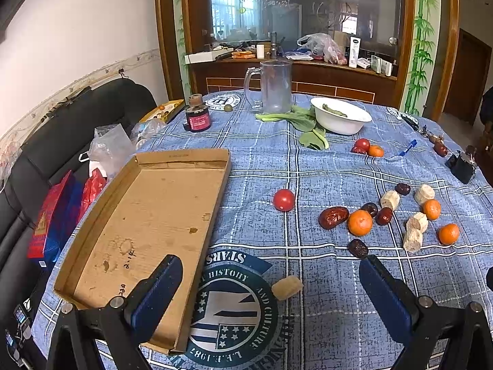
Query: Give me the range from the camera to the orange.
A. 29 inches B. 17 inches C. 10 inches
Result: C
Query: Judging from the image, how far is the bench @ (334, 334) from the big red date @ (333, 218)?
A. 3 inches B. 9 inches C. 6 inches
Result: C
Query: From the camera's point of view, which is nearer: the bench or the lone tomato?
A. the lone tomato B. the bench
Result: B
